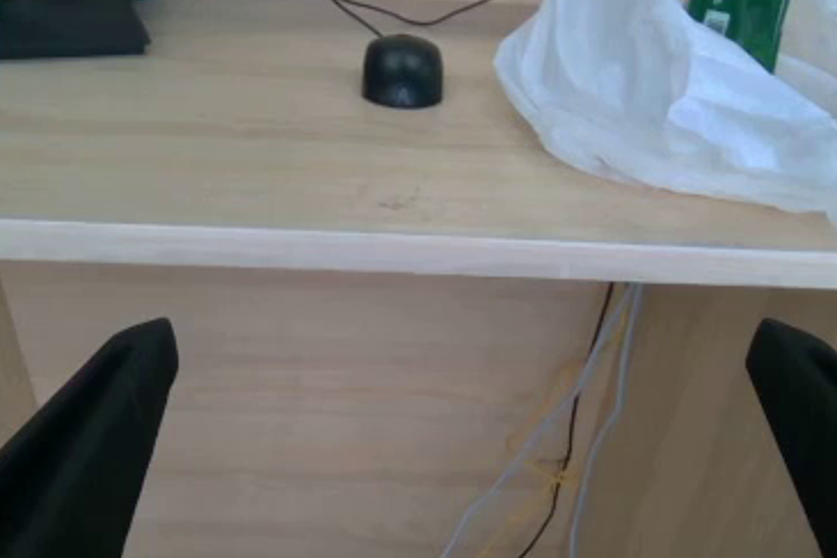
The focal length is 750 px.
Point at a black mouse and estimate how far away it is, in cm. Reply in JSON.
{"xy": [401, 60], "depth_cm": 45.0}
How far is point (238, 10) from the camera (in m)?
0.603
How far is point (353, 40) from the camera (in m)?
0.560
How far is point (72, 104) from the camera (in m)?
0.425
